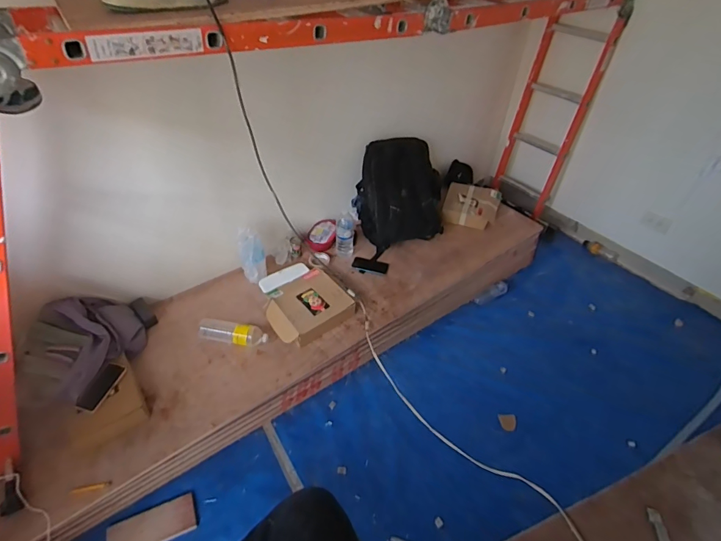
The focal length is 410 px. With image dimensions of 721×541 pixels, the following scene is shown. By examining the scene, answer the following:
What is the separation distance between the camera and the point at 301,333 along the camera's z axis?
148.2cm

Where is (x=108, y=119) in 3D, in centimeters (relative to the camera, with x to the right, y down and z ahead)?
(-76.2, -45.7, 117.5)

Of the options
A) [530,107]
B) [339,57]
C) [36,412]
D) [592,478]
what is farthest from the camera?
[530,107]

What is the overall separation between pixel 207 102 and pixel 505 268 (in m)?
1.52

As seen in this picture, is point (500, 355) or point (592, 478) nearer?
point (592, 478)

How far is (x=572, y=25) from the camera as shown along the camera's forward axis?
1852 mm

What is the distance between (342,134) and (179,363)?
1206mm

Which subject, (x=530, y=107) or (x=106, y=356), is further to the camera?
(x=530, y=107)

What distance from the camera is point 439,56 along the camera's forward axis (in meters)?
2.02

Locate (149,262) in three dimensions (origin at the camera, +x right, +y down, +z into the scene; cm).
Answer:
(-81.6, -3.5, 153.4)

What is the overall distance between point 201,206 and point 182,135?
27.3cm

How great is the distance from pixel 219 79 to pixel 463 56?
1.30 metres

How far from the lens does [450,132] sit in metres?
2.29

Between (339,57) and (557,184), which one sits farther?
(557,184)

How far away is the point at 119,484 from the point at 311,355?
0.68 m

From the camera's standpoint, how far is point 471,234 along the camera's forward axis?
2.01 meters

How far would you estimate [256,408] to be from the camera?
139.3 centimetres

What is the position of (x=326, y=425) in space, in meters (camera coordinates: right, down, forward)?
(-0.129, 0.560, 1.526)

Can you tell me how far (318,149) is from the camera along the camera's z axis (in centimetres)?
191.1

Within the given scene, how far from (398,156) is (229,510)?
152.6cm

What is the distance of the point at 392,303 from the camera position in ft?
5.67

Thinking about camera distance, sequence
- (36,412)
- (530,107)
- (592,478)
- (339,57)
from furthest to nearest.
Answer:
1. (530,107)
2. (339,57)
3. (592,478)
4. (36,412)

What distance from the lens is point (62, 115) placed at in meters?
1.08
